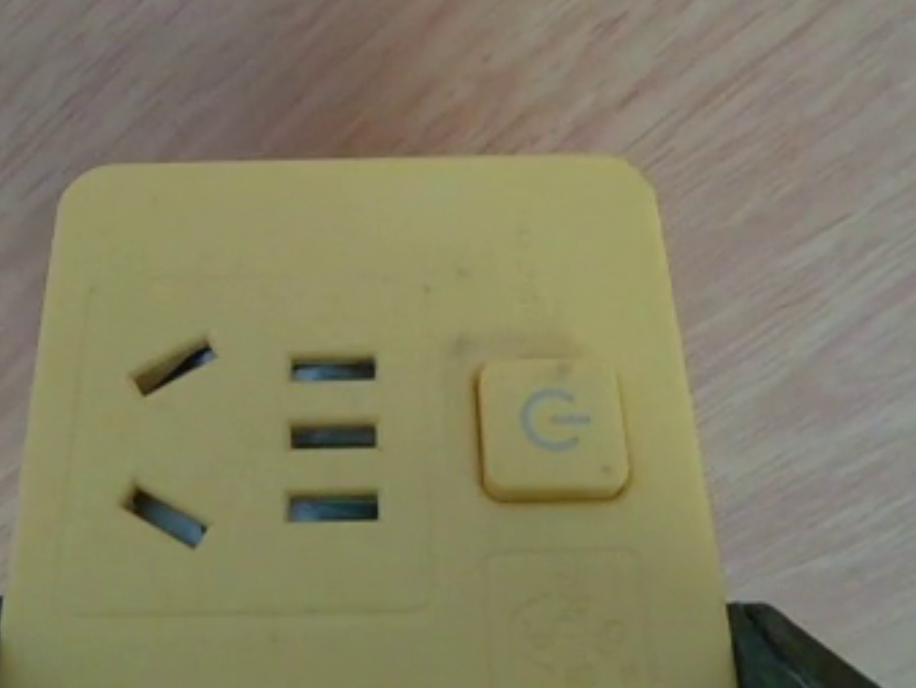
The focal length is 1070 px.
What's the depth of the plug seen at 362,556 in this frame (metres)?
0.086 metres.
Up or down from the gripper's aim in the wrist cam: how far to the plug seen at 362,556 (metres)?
Up: 0.014 metres.
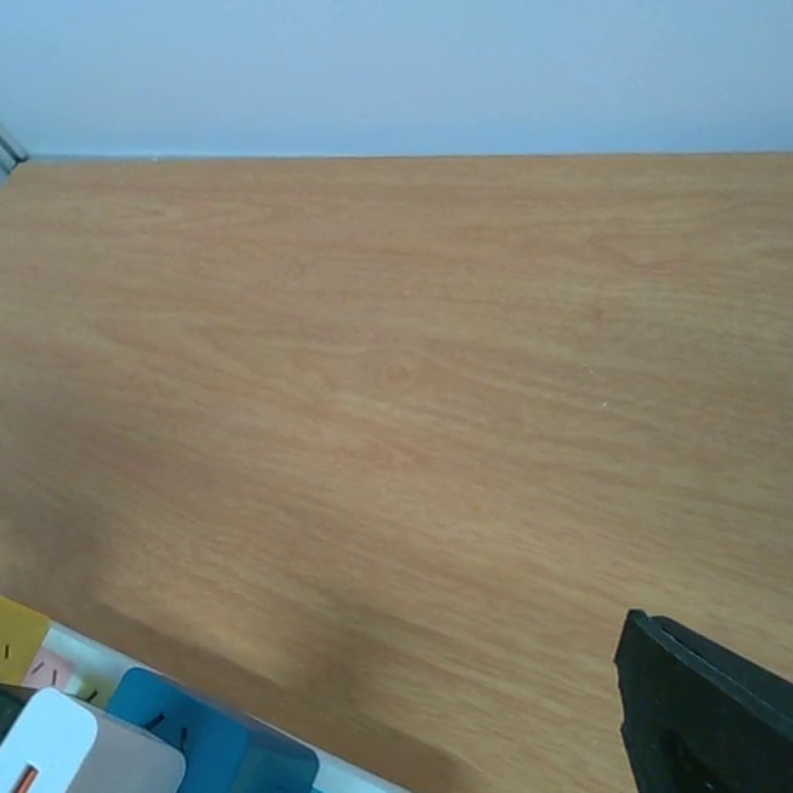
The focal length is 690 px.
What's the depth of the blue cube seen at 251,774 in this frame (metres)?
0.217 metres.
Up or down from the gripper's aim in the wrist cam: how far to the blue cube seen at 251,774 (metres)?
Down: 0.127 metres.
